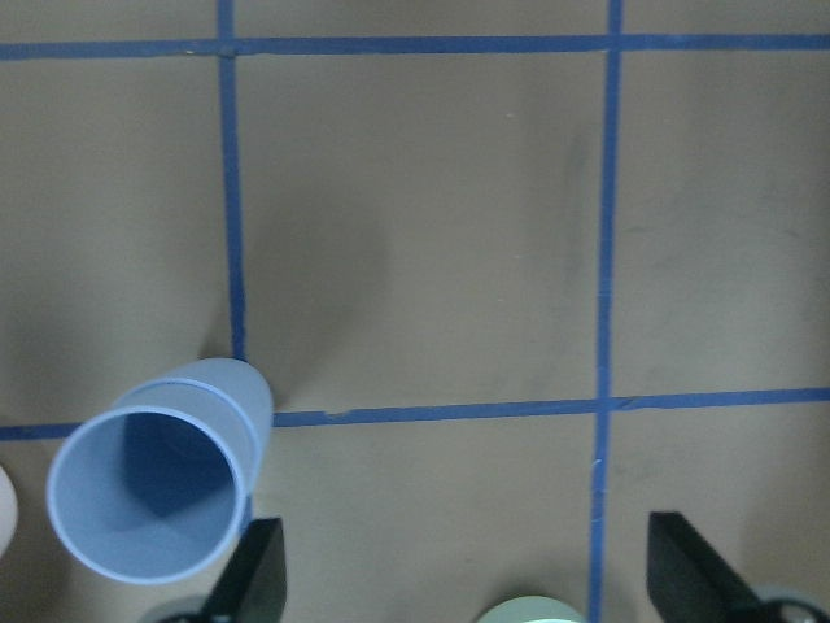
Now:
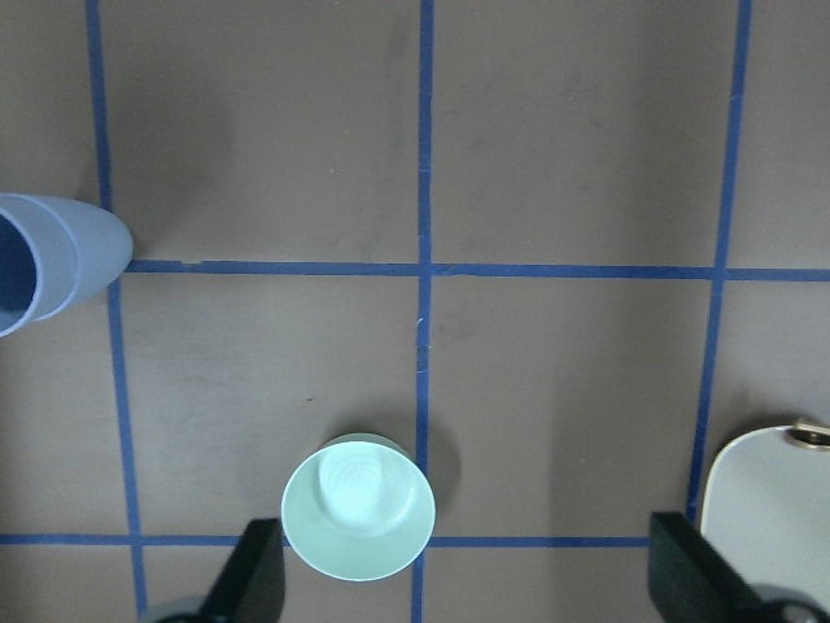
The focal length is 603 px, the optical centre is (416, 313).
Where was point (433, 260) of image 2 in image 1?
[613, 394]
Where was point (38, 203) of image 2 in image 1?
[203, 387]
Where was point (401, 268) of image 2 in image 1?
[576, 404]
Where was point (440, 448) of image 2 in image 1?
[615, 602]
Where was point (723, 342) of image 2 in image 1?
out of view
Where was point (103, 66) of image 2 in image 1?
[235, 195]
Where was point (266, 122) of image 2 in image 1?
[425, 251]
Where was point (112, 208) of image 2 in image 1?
[245, 356]
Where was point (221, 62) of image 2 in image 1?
[373, 186]
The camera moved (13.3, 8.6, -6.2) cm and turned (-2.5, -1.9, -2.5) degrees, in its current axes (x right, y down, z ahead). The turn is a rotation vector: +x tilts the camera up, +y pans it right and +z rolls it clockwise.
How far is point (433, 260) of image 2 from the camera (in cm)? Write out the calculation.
In image 1: (613, 394)
Lens distortion: small
Without the rotation = (613, 394) rotated by (2.5, 1.9, 2.5) degrees = (631, 377)
Shift in x = 631 - 433 = 198 px
Pixels from centre = 631 - 416 = 215 px
Depth = (focal length * move right - pixels from centre * move ahead) / shift = (603 * 13.3 - 215 * (-6.2)) / 198 = (8019.9 - (-1333)) / 198 = 9352.9 / 198 = 47.2 cm
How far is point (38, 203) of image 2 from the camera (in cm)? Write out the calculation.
In image 1: (203, 387)
Lens distortion: small
Without the rotation = (203, 387) rotated by (2.5, 1.9, 2.5) degrees = (224, 351)
Shift in x = 224 - 38 = 186 px
Pixels from centre = 224 - 416 = -192 px
Depth = (focal length * move right - pixels from centre * move ahead) / shift = (603 * 13.3 - (-192) * (-6.2)) / 186 = (8019.9 - 1190.4) / 186 = 6829.5 / 186 = 36.7 cm
